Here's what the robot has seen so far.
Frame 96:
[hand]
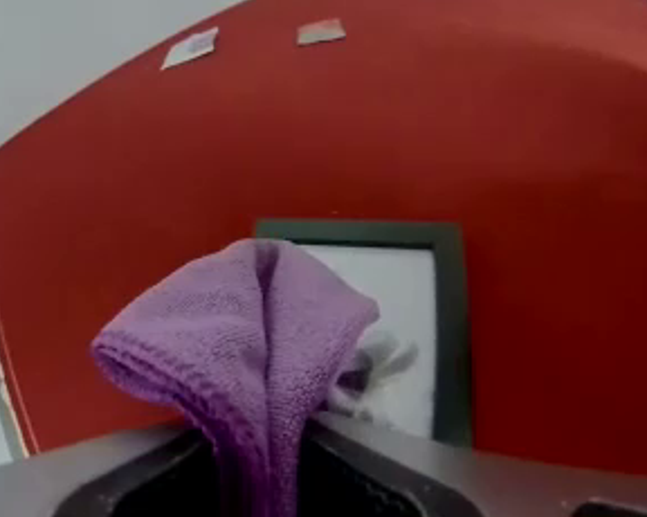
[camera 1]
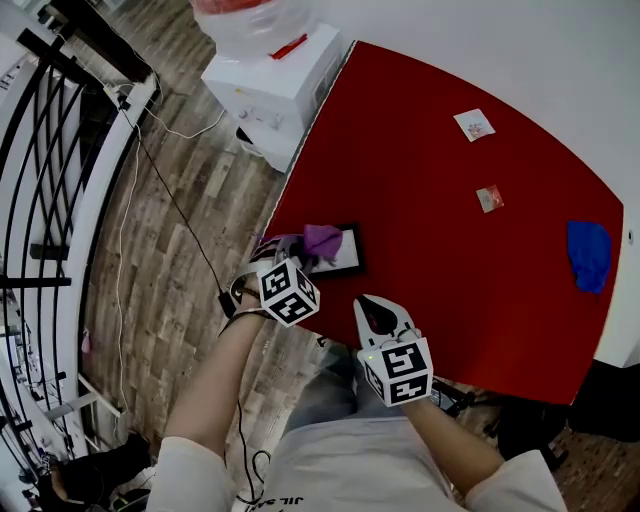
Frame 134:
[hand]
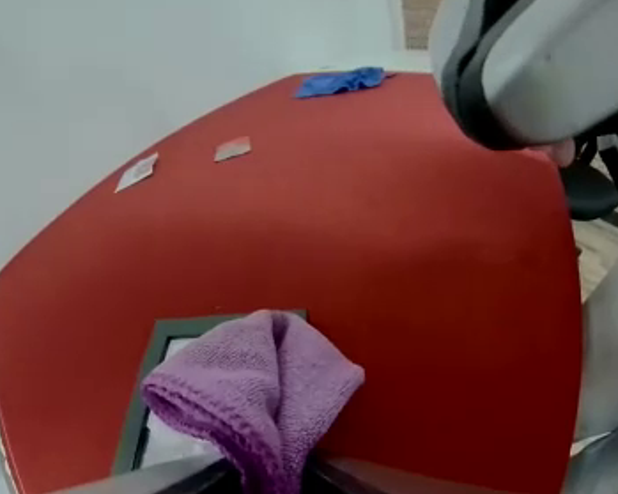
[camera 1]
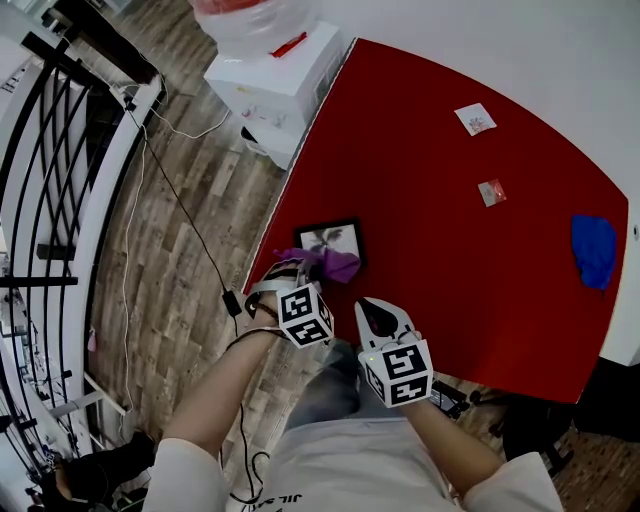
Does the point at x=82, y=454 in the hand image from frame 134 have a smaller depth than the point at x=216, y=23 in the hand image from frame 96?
Yes.
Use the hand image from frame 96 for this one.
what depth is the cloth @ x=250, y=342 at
99 millimetres.
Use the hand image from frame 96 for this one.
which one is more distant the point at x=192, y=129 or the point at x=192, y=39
The point at x=192, y=39.
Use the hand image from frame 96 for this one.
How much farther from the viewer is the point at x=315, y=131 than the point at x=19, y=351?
101 millimetres.
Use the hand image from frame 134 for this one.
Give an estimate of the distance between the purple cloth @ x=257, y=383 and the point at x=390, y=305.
117 millimetres.
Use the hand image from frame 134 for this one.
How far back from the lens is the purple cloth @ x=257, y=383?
87 millimetres.
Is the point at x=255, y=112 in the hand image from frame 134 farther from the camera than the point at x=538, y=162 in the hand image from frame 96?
Yes.
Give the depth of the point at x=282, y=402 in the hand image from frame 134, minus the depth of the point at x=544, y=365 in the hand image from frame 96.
-54 millimetres.
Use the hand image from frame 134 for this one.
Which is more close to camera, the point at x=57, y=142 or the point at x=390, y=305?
The point at x=390, y=305.
